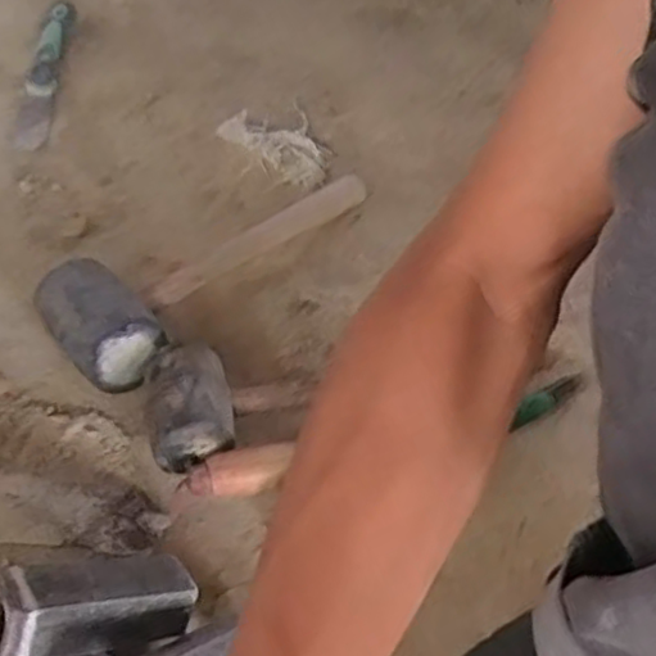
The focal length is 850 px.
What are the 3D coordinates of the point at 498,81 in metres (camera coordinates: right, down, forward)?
(0.170, -0.242, 0.896)

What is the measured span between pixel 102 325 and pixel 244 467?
149mm

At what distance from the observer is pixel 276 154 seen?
0.80m

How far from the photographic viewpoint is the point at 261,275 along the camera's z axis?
71.4 centimetres

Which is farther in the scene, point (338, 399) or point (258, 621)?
point (338, 399)

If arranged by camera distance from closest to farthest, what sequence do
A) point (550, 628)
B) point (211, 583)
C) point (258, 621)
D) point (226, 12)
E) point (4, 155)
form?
point (258, 621)
point (550, 628)
point (211, 583)
point (4, 155)
point (226, 12)

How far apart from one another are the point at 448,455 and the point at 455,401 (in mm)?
20

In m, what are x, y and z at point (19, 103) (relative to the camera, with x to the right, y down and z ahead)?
(-0.287, -0.205, 0.811)

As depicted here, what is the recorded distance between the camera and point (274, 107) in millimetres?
833

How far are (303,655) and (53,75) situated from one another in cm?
70.9

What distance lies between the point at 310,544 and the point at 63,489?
0.32 meters

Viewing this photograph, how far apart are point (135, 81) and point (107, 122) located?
6.3cm

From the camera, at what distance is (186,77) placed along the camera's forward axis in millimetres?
868

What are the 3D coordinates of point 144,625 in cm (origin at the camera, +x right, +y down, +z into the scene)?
(-10.9, 17.6, 47.9)

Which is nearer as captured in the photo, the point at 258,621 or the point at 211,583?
the point at 258,621

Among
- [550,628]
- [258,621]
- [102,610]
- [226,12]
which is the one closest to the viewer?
[258,621]

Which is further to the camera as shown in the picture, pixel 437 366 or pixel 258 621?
pixel 437 366

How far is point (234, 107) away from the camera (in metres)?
0.83

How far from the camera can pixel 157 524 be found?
1.821ft

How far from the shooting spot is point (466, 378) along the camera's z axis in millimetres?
311

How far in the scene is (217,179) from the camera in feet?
2.60

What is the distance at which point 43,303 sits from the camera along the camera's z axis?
24.44 inches

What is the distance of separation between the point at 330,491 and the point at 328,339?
389 mm
